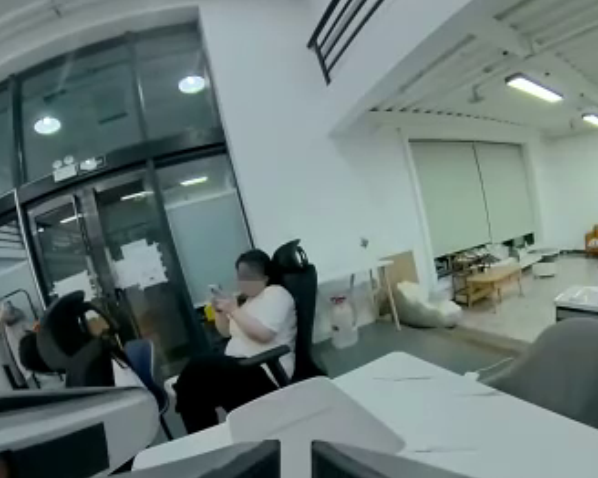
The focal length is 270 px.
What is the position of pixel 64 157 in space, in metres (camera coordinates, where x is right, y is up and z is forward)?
(-2.606, 1.058, 2.636)

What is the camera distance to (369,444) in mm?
265

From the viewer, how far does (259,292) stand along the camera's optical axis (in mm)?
1437

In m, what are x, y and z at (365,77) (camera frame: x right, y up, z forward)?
(0.583, 1.478, 2.412)

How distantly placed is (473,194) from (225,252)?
387.3 cm

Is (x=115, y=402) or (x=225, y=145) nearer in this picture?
(x=115, y=402)

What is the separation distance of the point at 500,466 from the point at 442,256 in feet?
13.07

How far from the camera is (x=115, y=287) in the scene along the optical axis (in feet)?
8.83

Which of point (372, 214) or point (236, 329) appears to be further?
point (372, 214)

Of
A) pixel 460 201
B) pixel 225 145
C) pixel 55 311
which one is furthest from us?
pixel 460 201

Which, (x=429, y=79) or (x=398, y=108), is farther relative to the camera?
(x=398, y=108)

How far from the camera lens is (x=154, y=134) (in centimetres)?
299.0

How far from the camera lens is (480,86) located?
289.4 centimetres

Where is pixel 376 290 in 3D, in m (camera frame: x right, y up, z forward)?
(0.897, -0.578, 3.072)

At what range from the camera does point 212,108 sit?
10.607 feet

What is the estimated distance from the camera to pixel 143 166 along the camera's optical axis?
2.92 m

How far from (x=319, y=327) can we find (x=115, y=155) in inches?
114.93

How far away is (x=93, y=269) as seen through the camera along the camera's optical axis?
8.682ft

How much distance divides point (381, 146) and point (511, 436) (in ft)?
11.99

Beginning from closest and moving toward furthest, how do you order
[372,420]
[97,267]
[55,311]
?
[372,420], [55,311], [97,267]

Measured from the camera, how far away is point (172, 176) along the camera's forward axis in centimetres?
304.8

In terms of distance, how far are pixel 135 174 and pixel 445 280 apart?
166.11 inches

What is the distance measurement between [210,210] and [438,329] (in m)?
2.79
